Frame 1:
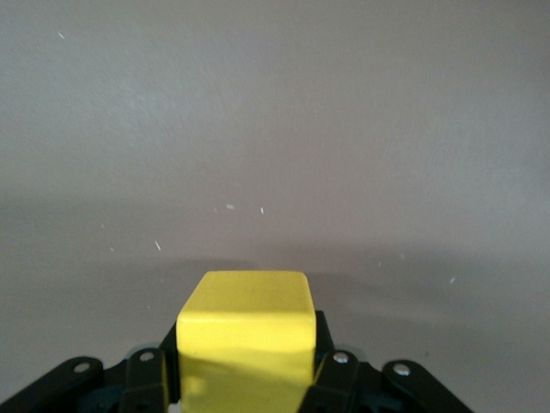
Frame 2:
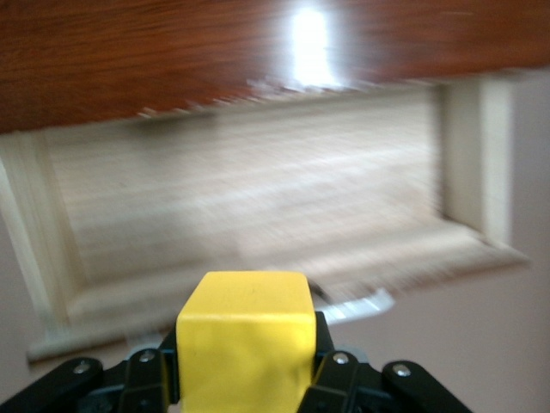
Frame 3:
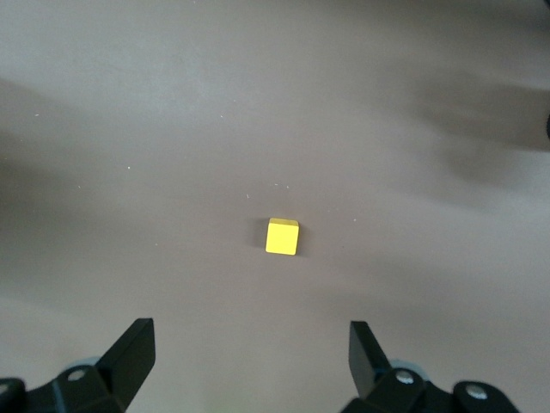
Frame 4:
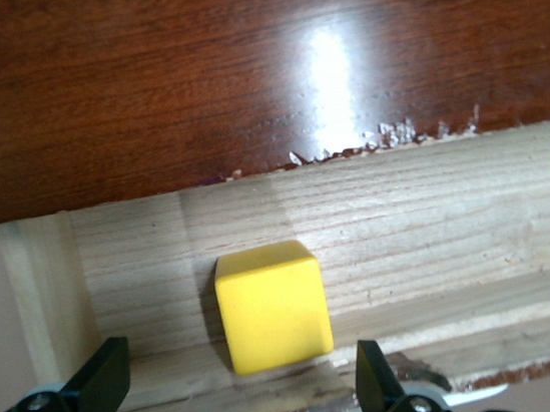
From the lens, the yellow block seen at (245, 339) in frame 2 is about 0.12 metres away.
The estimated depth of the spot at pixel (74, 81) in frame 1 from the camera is 0.21 metres.
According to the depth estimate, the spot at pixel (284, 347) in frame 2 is 0.12 metres from the camera.
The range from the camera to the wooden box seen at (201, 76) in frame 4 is 0.13 metres.
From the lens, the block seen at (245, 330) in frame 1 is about 0.12 metres away.
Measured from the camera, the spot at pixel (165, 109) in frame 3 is 0.58 metres away.
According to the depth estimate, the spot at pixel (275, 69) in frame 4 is 0.13 metres from the camera.
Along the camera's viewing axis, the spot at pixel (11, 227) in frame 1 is 0.22 metres out.
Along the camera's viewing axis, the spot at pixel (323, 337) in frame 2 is 0.13 metres out.
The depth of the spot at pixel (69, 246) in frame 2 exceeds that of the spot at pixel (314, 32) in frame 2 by 0.09 metres.
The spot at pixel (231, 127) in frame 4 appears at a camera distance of 0.13 metres.
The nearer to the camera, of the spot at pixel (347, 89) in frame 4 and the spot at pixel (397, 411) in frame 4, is the spot at pixel (397, 411) in frame 4.
